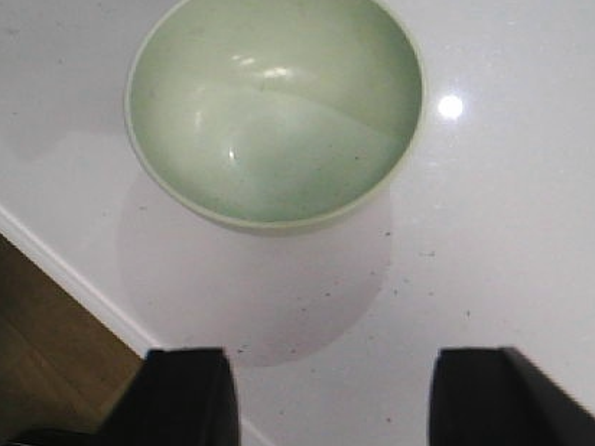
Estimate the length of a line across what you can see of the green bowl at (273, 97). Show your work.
Physical size ≈ 12.7 cm
Opposite edges: (126, 99), (420, 99)
Size in the image = 420 − 126 = 294 px
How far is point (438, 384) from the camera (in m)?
0.11
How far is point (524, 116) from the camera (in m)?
0.38
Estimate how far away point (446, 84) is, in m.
0.39
